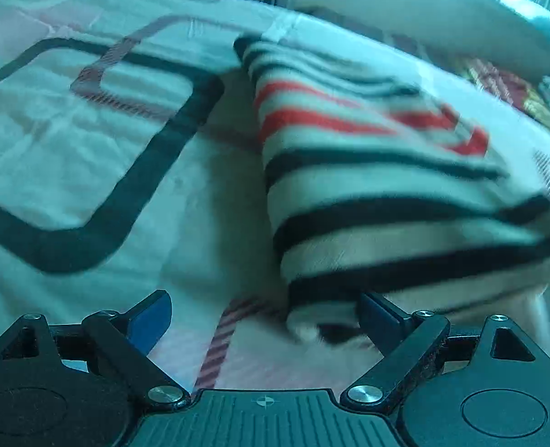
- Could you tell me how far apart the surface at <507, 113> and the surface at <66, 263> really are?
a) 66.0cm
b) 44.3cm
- a
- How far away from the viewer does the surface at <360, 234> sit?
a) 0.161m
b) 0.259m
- a
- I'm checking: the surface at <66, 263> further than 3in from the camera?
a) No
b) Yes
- b
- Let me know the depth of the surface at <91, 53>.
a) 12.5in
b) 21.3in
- a
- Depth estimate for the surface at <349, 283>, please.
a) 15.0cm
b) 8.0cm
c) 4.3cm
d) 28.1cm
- a
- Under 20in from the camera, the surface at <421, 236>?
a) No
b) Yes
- b
